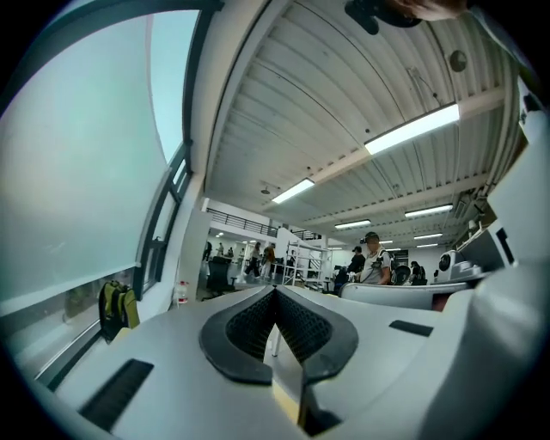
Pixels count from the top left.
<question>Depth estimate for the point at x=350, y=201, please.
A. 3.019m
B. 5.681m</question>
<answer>A</answer>
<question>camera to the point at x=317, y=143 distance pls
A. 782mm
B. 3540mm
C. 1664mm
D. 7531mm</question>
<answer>C</answer>
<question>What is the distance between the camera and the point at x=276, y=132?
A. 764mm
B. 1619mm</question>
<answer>B</answer>
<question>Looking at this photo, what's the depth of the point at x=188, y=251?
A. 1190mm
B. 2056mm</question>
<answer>B</answer>
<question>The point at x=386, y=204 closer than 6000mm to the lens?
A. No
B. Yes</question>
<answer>B</answer>
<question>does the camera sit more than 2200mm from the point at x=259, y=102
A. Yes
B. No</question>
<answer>B</answer>
